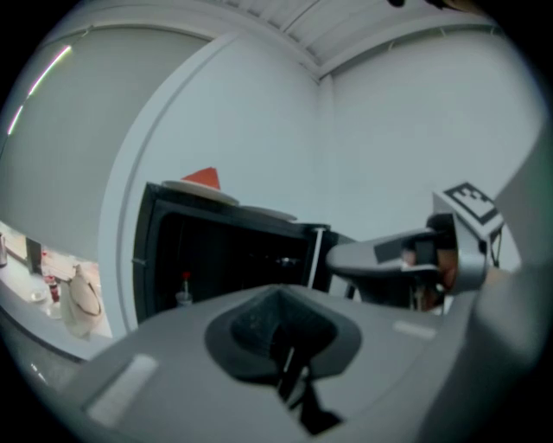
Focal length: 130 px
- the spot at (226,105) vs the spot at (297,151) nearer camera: spot at (226,105)
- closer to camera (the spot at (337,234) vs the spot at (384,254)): spot at (384,254)
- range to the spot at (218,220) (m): 0.195
